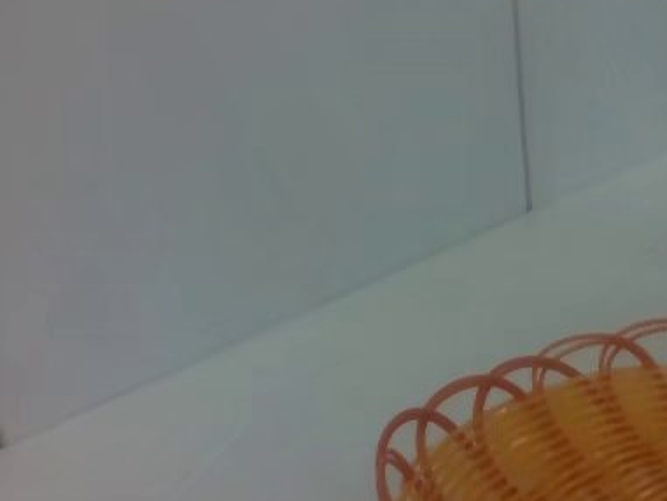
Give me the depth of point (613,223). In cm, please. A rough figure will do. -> 67
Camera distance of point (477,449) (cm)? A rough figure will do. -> 34
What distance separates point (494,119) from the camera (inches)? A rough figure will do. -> 26
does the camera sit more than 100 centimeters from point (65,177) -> no
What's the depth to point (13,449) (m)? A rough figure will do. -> 0.47
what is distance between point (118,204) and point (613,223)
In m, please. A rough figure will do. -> 0.33
